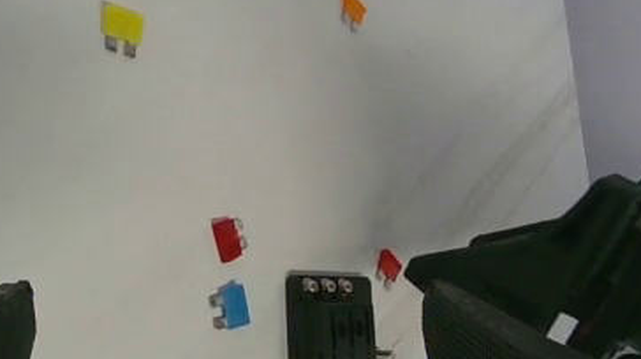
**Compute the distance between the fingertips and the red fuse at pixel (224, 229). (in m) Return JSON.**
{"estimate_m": 0.167}

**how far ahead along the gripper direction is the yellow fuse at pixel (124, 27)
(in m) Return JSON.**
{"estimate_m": 0.162}

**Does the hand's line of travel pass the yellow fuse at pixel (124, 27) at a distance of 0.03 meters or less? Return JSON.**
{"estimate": false}

